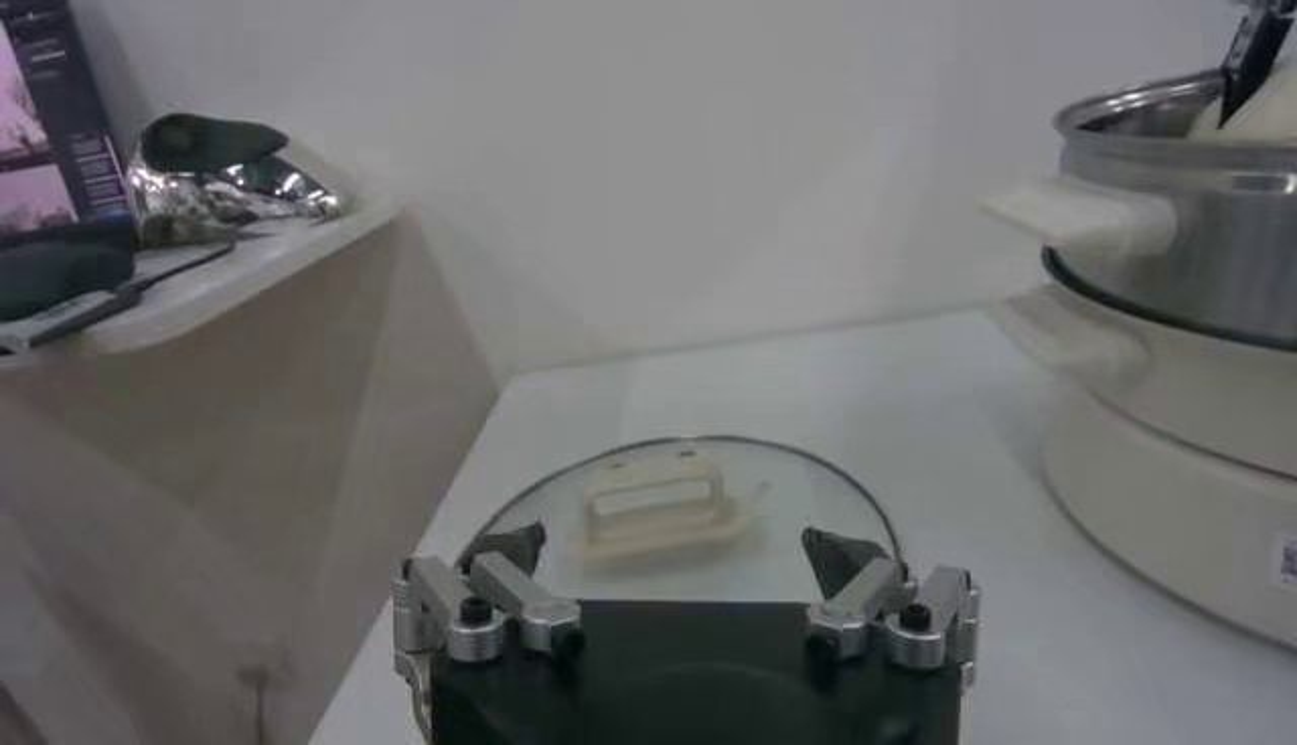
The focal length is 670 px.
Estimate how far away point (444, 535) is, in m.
0.49
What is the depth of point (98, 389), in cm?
78.1
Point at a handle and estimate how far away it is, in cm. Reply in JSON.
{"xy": [1091, 217], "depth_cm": 27.2}
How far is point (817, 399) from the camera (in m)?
0.57
